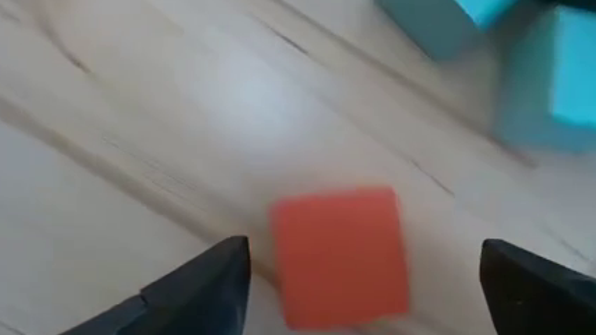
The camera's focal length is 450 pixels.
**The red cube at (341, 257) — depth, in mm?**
114 mm

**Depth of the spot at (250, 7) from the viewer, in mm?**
138 mm

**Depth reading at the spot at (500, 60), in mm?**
136 mm

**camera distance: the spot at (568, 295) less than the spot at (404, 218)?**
yes

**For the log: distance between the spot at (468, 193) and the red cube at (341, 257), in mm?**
47 mm

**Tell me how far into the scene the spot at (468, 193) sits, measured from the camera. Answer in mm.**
133 mm

